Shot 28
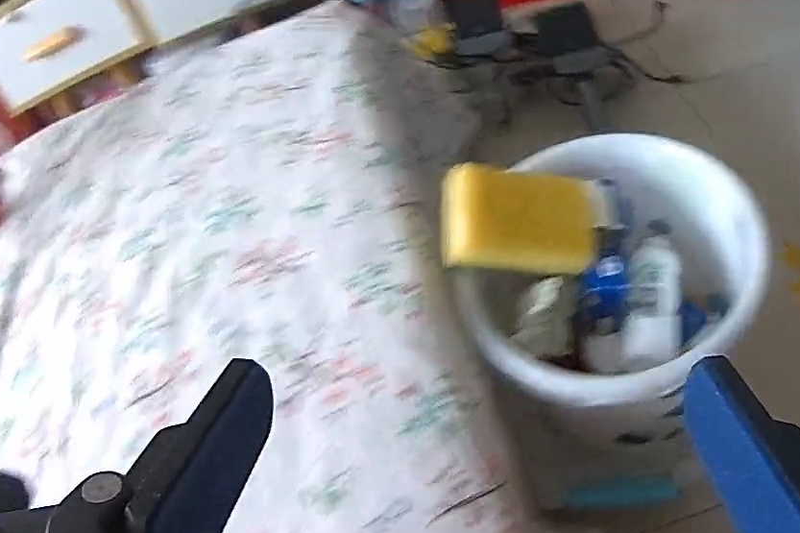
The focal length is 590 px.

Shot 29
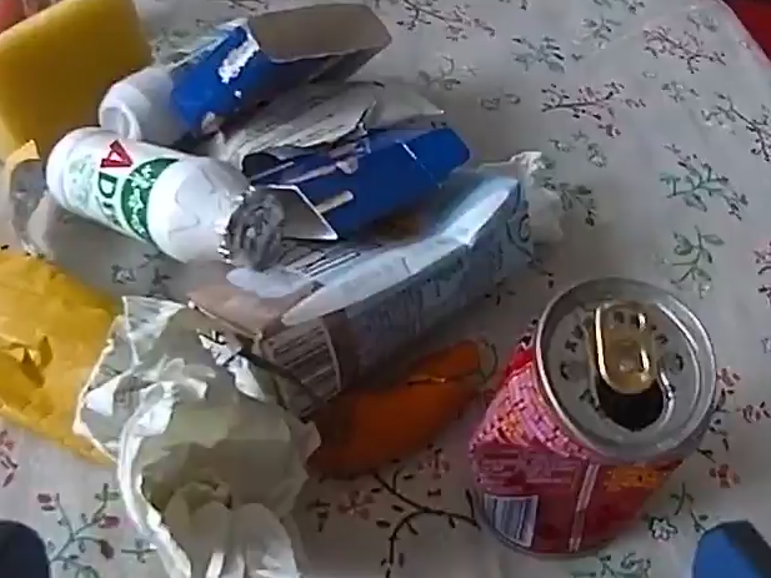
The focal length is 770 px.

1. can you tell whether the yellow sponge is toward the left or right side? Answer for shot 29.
left
